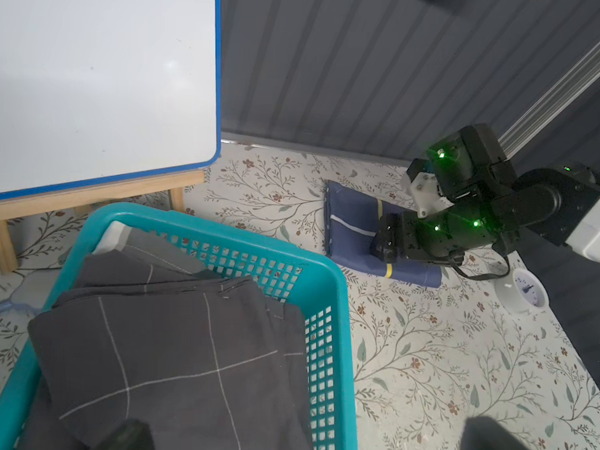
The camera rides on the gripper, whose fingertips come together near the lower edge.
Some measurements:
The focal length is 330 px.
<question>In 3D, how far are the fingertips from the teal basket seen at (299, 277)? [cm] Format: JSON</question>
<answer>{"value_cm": 29.0}</answer>
